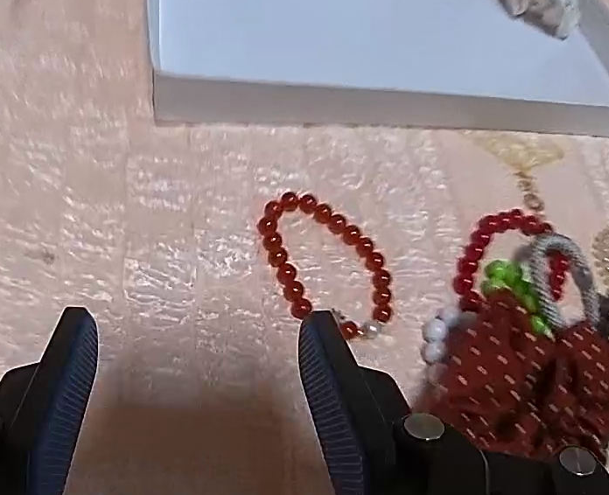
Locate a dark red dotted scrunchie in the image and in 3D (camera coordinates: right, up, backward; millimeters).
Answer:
(535,369), at (85, -44, -179)

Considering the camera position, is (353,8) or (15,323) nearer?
(15,323)

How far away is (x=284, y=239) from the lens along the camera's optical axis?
22.6 cm

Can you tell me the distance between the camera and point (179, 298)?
203 millimetres

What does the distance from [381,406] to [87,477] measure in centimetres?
12.4

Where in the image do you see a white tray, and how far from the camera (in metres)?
(378,98), 0.244 metres

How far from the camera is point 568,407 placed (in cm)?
18.2

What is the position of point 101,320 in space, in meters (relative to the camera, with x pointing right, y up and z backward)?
(-0.075, -0.028, -0.190)

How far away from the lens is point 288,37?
0.939ft

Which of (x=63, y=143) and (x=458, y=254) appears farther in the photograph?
(x=458, y=254)

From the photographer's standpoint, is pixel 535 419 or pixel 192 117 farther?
pixel 192 117

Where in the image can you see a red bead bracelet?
(330, 255)

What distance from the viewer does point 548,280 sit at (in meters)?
0.244

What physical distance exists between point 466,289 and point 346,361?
146 millimetres

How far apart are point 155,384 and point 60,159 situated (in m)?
0.109

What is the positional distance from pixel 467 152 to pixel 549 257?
0.228 ft

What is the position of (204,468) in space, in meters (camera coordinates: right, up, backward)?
(-0.032, -0.078, -0.175)

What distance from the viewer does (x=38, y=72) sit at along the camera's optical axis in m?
0.238

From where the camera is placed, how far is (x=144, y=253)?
0.208 m

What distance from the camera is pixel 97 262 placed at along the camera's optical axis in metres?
0.201
